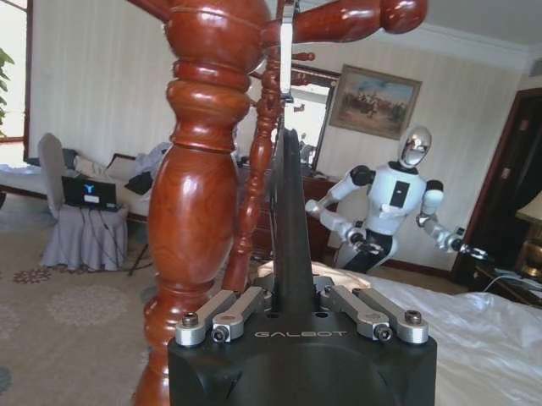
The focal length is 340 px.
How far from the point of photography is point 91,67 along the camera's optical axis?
335.4cm

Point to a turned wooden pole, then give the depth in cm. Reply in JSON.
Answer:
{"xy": [196, 204], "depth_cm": 28.2}

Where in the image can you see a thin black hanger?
[287,35]

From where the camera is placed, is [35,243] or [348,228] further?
[35,243]

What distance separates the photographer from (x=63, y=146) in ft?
11.611

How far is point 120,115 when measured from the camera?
3461mm

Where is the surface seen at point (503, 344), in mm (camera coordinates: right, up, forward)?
(968, -579, 1391)

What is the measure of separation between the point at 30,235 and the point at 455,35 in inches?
166.59

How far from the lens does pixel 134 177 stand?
3.306 m

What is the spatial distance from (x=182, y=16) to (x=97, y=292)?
7.608ft

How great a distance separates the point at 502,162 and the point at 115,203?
11.959 feet

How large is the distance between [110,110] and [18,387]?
277.7 centimetres

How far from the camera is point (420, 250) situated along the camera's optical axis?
3.752 m

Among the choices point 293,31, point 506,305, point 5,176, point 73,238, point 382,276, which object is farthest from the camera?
point 382,276

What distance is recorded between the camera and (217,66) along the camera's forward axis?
26.2 cm

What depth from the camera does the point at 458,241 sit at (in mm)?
1707

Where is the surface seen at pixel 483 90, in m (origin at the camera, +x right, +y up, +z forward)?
(2.118, 1.174, 3.338)

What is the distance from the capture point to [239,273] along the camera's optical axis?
128.7 centimetres
